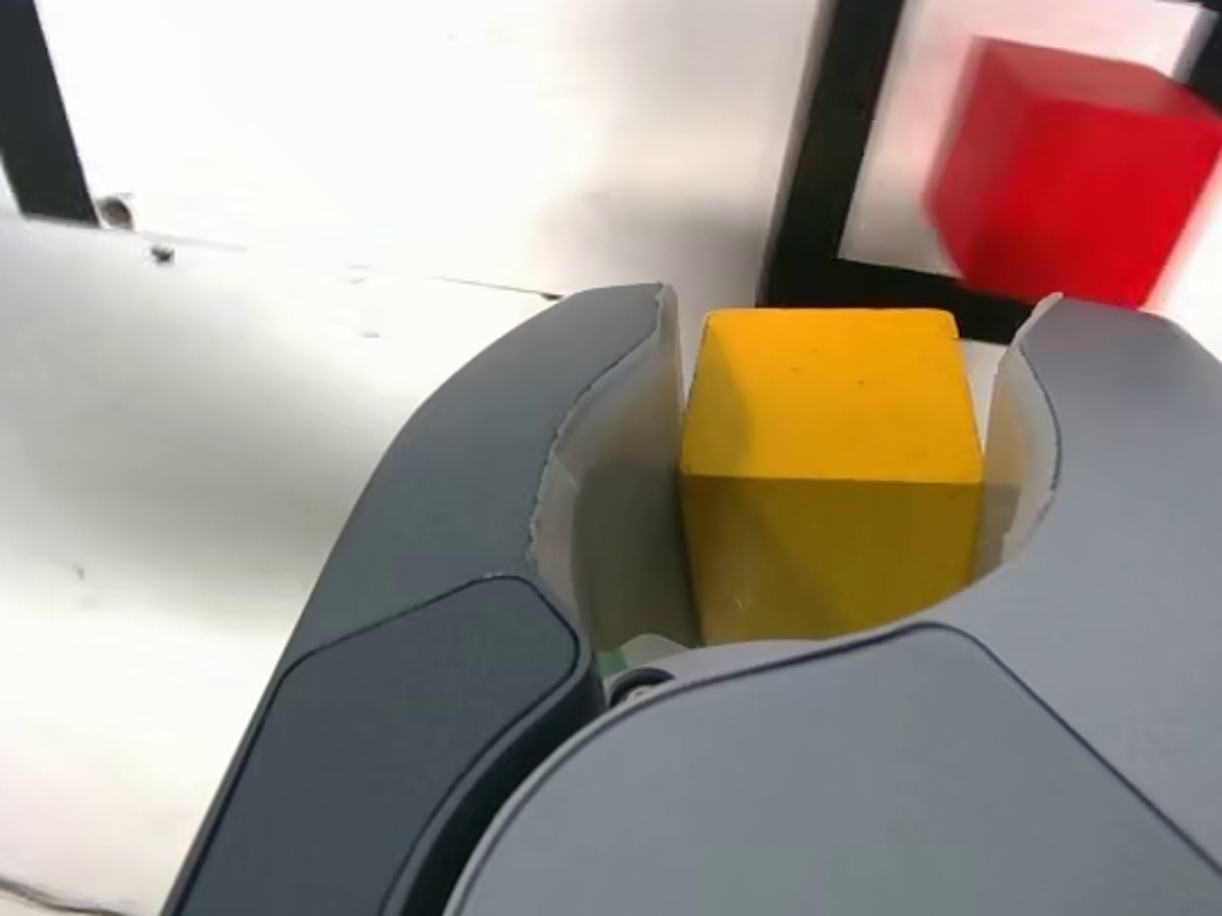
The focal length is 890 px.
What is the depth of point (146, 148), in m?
0.212
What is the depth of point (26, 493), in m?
0.281
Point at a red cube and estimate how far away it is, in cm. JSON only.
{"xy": [1078, 159], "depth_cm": 16.3}
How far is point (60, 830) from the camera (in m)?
0.406
